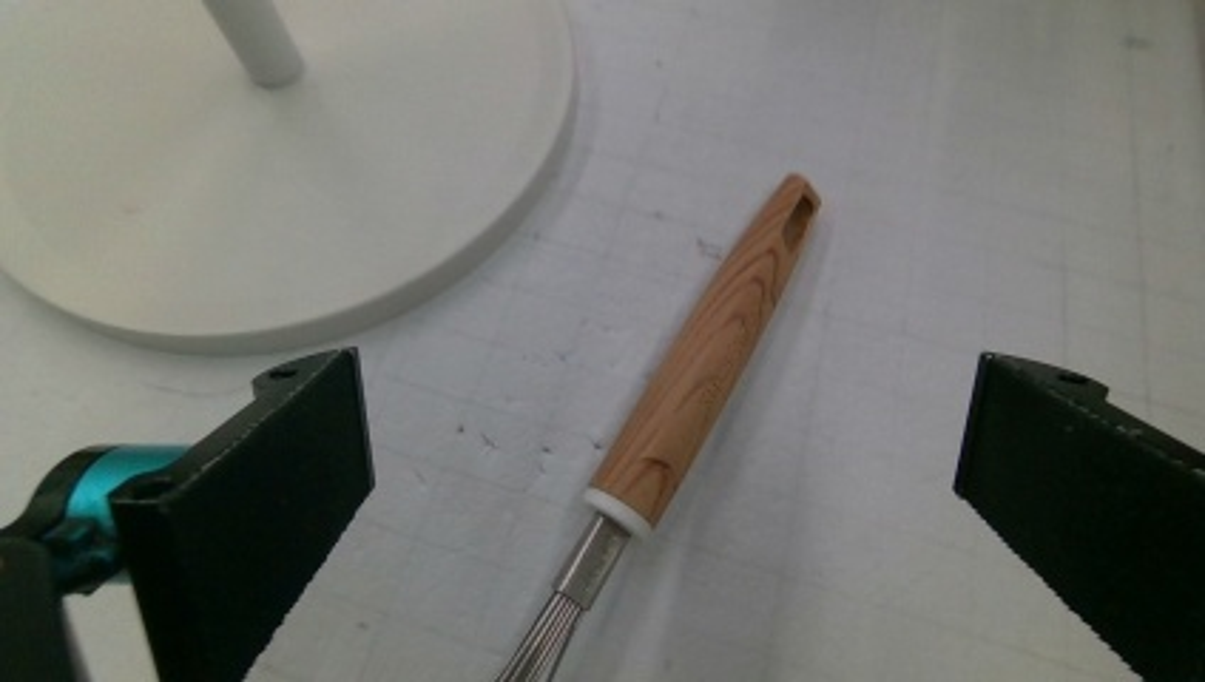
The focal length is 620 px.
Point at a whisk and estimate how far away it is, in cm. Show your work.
Location: (666, 427)
Edge pixels: (628, 417), (694, 456)
Apparent span = √((694 - 628)² + (456 - 417)²) = 77 px
Physical span ≈ 1.9 cm
Depth = focal length · physical span / apparent span = 620 · 1.9 / 77 = 15.3 cm
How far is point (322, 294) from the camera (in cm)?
17.9
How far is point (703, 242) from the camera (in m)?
0.201
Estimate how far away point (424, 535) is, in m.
0.161
